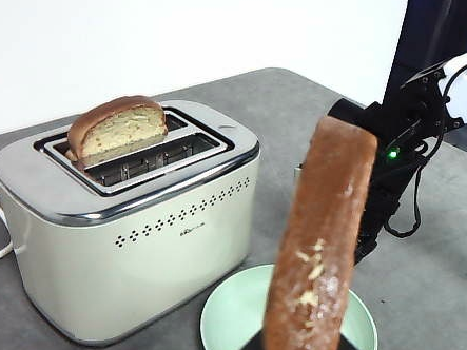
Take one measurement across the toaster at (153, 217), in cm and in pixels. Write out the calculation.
Actual span ~ 25.1 cm
Edge pixels: (15, 254), (254, 191)
Span in pixels = sqrt((254 - 15)**2 + (254 - 191)**2) = 247 px
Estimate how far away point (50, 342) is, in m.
0.502
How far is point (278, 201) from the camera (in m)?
0.767
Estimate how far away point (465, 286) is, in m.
0.676
